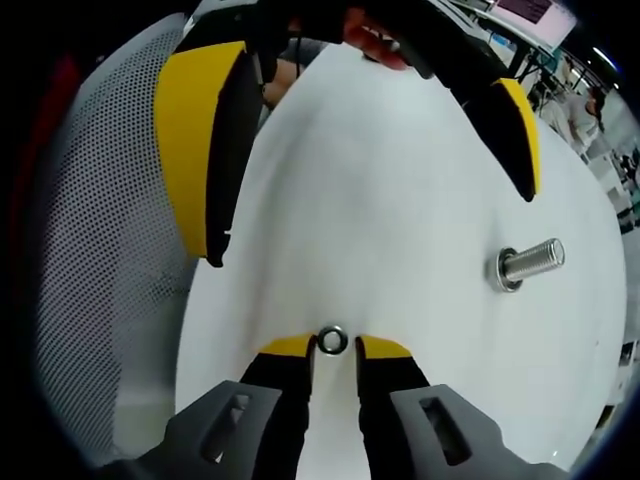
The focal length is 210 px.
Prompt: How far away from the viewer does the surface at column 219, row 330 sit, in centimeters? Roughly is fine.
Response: 13 cm

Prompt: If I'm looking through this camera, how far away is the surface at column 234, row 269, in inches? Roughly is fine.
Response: 5 in

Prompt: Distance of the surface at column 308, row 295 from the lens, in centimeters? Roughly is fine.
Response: 13 cm

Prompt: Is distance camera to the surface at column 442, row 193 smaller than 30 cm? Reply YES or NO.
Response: YES

